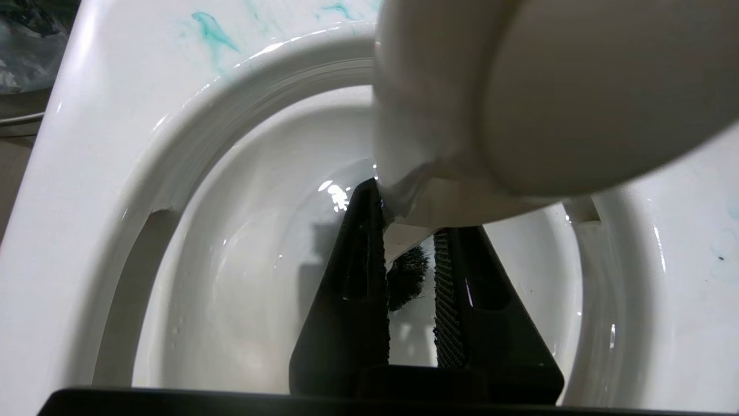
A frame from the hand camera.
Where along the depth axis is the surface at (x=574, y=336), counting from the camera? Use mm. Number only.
246
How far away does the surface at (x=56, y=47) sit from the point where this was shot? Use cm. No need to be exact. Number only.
37
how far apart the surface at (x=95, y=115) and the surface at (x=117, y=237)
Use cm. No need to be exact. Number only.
6
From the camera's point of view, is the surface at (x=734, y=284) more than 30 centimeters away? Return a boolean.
false
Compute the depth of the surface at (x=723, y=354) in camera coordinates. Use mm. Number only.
191
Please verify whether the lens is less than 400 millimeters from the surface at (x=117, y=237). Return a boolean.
true
